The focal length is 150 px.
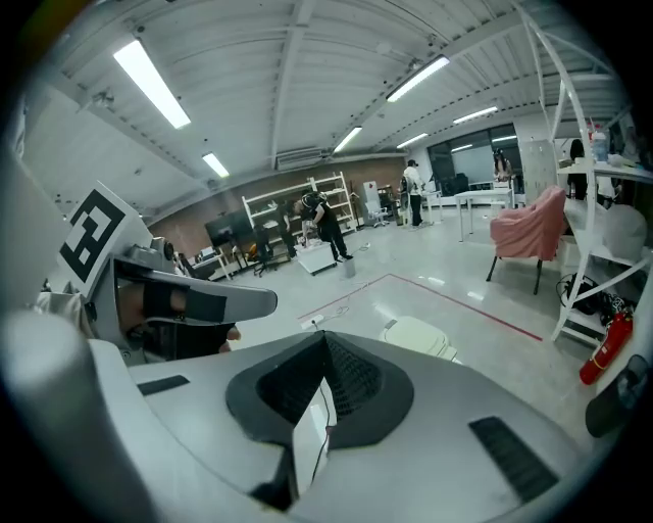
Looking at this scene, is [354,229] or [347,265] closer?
[347,265]

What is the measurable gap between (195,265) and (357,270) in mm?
4263

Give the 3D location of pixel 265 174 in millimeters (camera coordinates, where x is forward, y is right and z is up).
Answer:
(4009, -1813, 2464)

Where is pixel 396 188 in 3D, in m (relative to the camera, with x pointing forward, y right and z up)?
(5.369, 2.641, 2.698)

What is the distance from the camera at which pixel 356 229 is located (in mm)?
4906

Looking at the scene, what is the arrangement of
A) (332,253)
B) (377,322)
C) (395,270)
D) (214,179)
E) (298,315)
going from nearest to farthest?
(377,322) < (298,315) < (395,270) < (332,253) < (214,179)

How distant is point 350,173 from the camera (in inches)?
188.33

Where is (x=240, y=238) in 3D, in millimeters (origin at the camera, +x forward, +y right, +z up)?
(3858, -2384, 543)

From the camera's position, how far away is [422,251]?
6.953 feet

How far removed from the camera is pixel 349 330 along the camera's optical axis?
118.1 cm

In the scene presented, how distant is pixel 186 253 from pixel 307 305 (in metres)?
4.360

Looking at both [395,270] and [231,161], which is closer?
[395,270]

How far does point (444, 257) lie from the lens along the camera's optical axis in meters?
1.741

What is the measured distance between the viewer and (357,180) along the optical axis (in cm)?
488.2

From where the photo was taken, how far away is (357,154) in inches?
183.72

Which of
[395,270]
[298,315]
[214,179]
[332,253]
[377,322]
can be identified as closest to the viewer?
[377,322]

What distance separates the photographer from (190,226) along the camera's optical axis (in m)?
3.491

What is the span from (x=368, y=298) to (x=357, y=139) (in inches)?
180.87

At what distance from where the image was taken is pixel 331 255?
8.148 feet

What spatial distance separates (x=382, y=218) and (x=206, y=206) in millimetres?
5251

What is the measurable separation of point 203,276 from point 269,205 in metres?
2.446

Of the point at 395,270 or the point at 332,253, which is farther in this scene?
the point at 332,253

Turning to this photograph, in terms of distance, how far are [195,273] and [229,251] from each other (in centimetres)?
123.8
